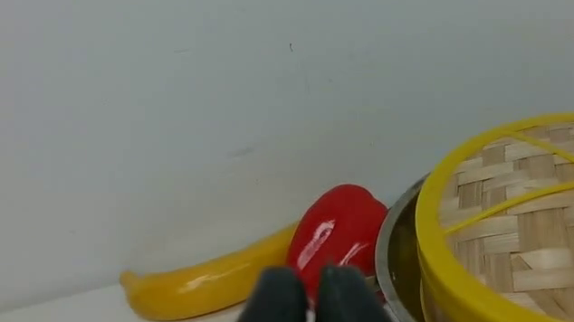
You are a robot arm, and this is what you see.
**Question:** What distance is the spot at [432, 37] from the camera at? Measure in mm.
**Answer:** ~622mm.

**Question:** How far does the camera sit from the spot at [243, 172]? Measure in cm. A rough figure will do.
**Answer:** ~65cm.

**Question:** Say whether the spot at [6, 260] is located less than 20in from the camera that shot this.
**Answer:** No.

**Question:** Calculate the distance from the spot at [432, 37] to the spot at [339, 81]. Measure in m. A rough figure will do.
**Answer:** ~0.08m.

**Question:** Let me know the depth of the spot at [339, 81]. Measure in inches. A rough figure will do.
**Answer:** ~25in.

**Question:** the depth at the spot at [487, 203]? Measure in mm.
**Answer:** ~498mm.

